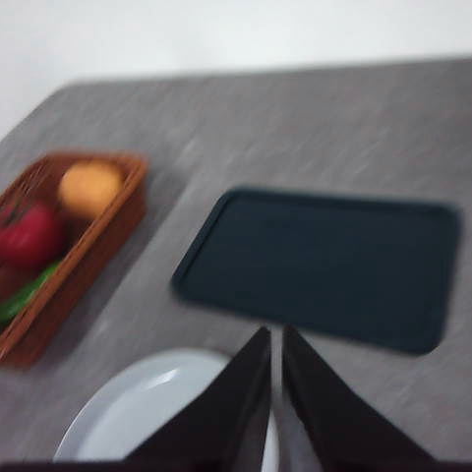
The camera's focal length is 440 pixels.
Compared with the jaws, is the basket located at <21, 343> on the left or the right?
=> Left.
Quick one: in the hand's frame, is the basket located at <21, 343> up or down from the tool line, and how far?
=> 175mm down.
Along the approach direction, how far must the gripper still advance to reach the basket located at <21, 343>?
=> Around 249mm.
